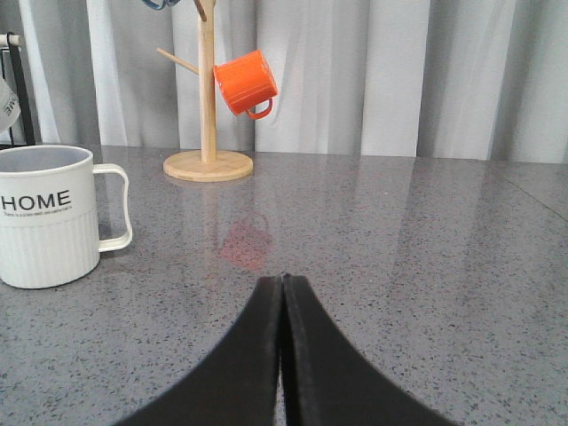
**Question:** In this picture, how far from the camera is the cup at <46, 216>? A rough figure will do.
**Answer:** 33cm

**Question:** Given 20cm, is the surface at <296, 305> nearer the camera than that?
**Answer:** yes

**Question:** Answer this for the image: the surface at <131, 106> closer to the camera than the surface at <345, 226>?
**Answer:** no

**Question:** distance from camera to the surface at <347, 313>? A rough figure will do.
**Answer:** 33cm

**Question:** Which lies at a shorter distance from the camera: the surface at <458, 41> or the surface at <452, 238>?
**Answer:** the surface at <452, 238>

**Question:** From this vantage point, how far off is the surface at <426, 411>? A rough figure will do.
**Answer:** 6cm

